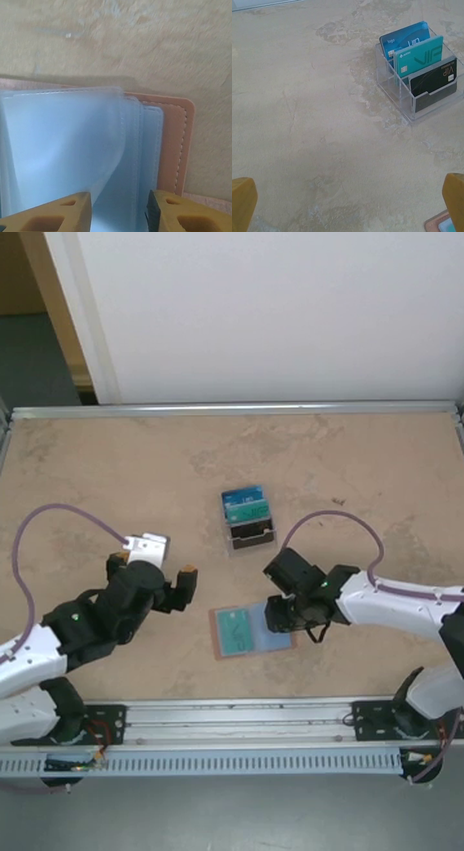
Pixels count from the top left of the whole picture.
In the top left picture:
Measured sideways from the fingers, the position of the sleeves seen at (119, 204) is 0.1 cm to the left.
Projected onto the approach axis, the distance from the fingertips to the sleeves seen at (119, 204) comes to 0.6 cm.
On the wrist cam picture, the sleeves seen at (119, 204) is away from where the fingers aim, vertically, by 0.9 cm down.
